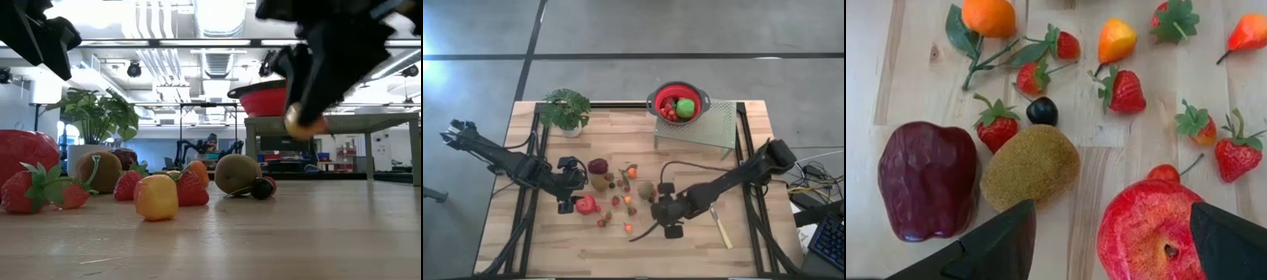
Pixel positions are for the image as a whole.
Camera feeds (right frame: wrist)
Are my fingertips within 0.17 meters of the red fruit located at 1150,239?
Yes
